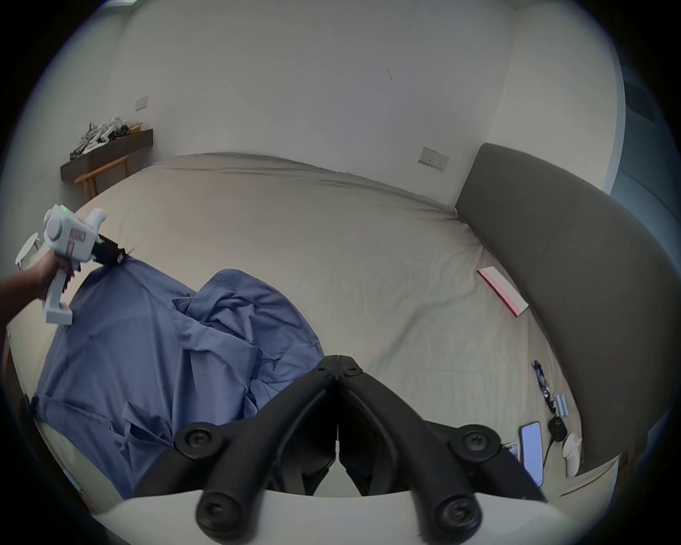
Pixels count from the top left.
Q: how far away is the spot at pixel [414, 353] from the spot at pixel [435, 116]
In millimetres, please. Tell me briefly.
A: Straight line: 1211 mm.
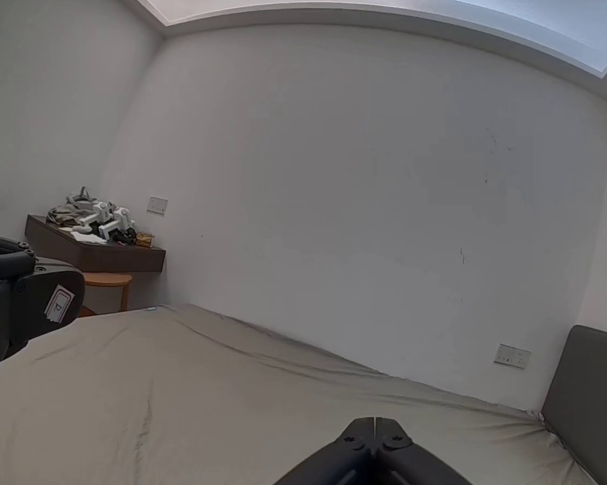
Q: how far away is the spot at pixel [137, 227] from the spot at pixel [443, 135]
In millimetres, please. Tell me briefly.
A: Straight line: 1945 mm.
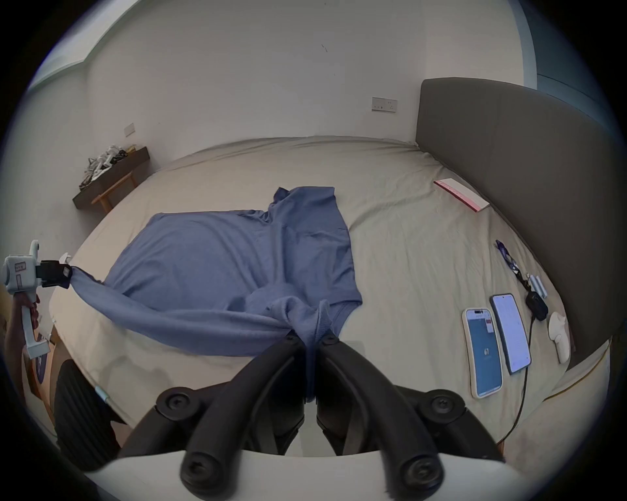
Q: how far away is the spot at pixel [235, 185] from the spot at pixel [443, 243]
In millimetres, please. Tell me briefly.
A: Straight line: 673 mm.
